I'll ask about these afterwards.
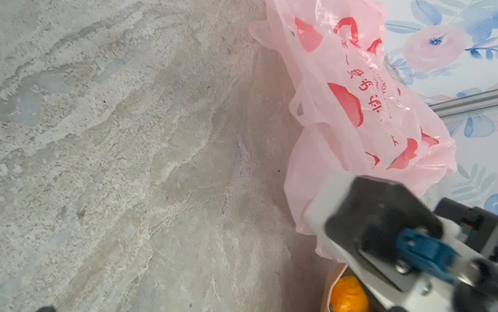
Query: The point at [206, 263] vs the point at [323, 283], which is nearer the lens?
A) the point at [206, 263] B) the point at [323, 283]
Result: A
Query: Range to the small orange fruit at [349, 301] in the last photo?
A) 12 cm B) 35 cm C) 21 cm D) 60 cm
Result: B
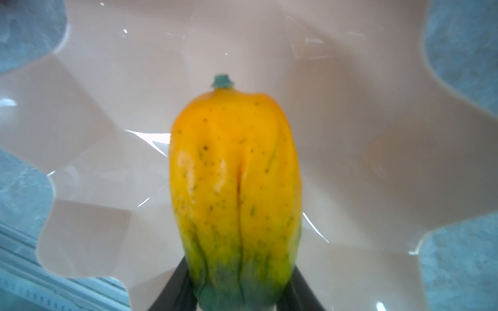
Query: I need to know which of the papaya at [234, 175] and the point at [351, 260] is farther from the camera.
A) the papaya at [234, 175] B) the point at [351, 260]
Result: B
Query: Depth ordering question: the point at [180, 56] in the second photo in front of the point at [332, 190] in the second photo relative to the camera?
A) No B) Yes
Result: B
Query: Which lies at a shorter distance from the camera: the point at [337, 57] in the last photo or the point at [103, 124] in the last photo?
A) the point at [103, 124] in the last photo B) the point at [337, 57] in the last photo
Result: B
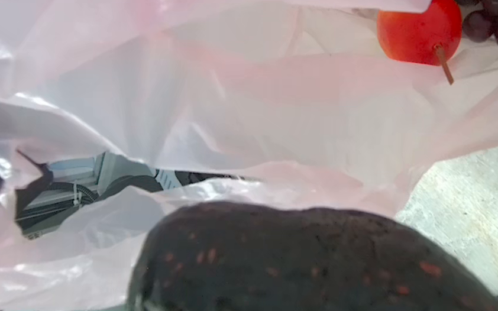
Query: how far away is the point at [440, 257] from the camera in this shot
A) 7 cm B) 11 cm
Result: A
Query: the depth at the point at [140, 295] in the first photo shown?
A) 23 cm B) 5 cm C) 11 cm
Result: A
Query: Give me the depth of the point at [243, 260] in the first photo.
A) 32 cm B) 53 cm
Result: A
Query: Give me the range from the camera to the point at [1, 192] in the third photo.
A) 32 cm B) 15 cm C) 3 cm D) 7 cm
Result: B
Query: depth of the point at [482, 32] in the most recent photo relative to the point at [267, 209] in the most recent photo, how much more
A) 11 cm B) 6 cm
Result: A
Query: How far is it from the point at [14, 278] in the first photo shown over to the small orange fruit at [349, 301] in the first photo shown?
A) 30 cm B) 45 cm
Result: A
